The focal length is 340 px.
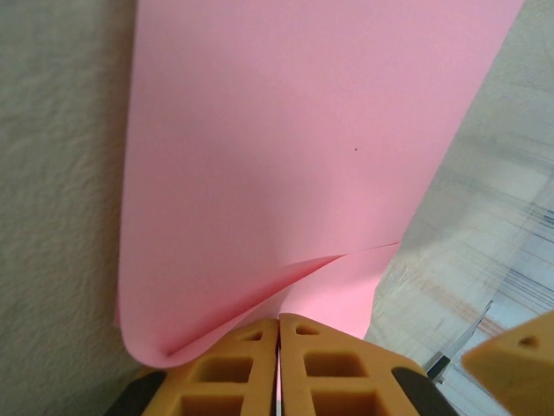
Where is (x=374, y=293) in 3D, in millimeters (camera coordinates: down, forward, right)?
(34, 138, 39)

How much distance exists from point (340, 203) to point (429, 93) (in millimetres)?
40

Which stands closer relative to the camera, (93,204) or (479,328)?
(93,204)

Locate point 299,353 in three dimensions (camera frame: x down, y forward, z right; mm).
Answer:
(30, 70, 4)

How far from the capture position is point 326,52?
0.198ft

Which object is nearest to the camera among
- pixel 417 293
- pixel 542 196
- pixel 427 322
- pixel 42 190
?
pixel 42 190

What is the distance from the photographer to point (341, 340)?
7.5 centimetres

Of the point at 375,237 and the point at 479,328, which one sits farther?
the point at 479,328

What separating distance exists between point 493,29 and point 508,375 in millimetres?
107

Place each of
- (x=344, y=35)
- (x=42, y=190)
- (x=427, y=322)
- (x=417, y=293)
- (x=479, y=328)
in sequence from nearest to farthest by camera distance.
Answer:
1. (x=42, y=190)
2. (x=344, y=35)
3. (x=417, y=293)
4. (x=427, y=322)
5. (x=479, y=328)

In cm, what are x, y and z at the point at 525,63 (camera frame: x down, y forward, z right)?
(-5.6, 13.3, 9.7)

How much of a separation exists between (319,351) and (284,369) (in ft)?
0.034

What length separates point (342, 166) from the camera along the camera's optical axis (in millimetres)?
80

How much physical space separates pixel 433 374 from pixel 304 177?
486mm

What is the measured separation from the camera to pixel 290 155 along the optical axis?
0.067 metres

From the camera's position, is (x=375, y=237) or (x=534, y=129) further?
(x=534, y=129)

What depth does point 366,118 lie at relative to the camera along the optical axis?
78 millimetres

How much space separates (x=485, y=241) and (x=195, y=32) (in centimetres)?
28.7

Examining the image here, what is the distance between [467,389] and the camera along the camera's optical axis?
26.46 inches

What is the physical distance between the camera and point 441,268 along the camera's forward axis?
0.669 feet

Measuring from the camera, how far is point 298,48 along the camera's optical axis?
0.056 meters

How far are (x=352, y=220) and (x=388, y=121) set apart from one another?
0.028 m

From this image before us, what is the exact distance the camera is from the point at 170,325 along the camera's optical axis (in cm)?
6.4
